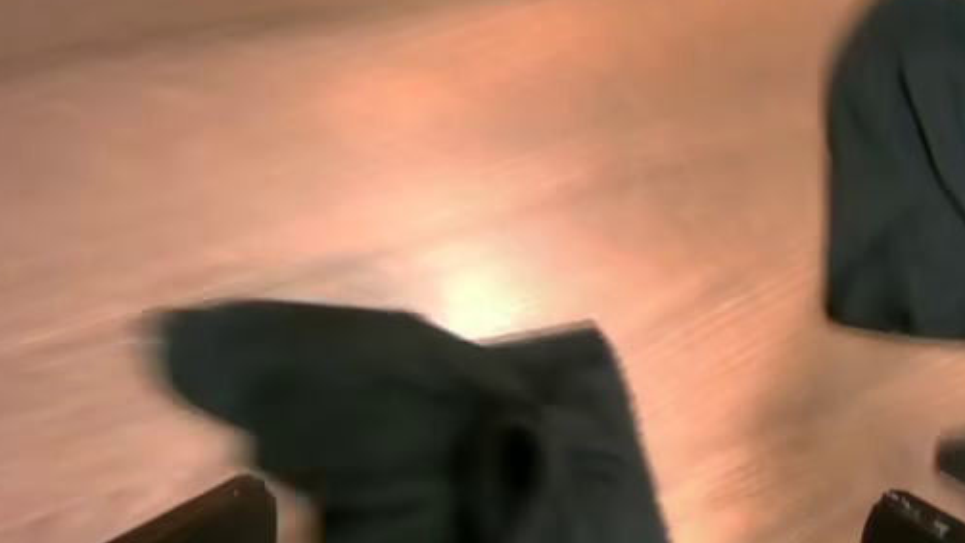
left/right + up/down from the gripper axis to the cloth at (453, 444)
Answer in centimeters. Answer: Move the gripper 6.4 cm left and 14.9 cm down.
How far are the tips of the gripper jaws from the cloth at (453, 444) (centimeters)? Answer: I'd put it at 25.3 cm.
